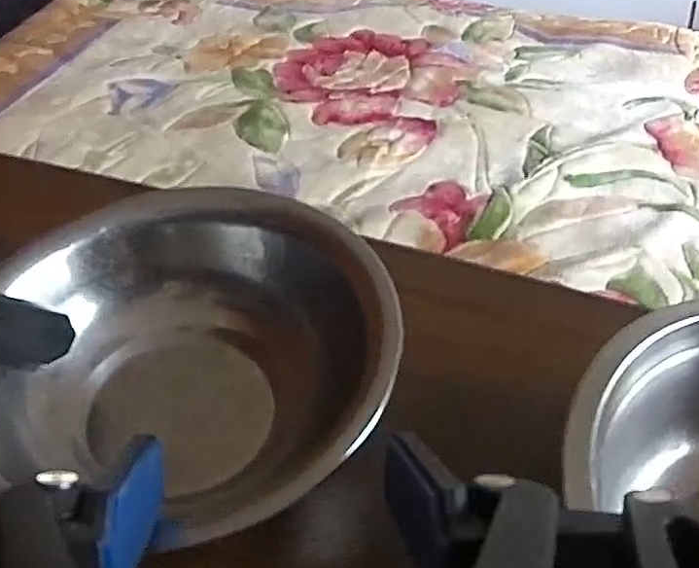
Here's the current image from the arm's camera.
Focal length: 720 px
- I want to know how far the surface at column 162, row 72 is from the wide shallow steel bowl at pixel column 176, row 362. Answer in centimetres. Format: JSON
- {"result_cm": 86.4}
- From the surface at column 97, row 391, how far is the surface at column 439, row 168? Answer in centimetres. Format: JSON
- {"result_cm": 65.0}
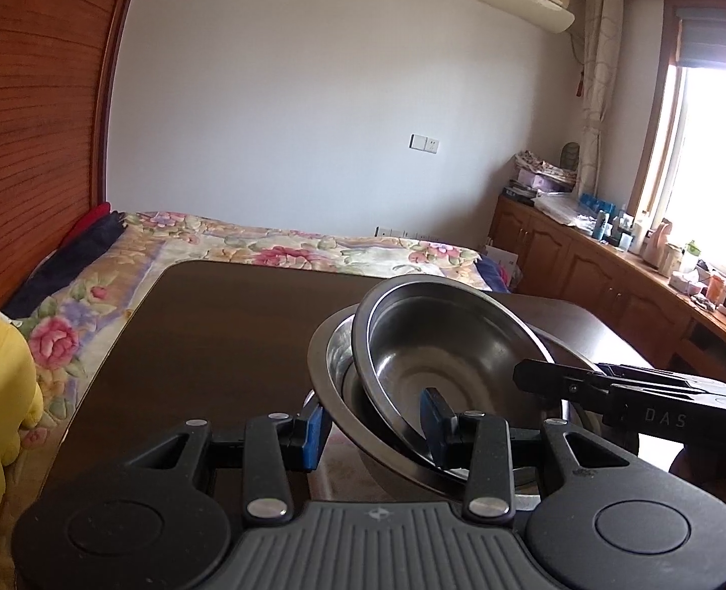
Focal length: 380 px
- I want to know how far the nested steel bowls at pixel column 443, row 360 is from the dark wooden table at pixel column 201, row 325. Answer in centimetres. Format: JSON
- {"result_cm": 24.4}
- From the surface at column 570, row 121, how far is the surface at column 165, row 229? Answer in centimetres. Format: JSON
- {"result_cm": 247.7}
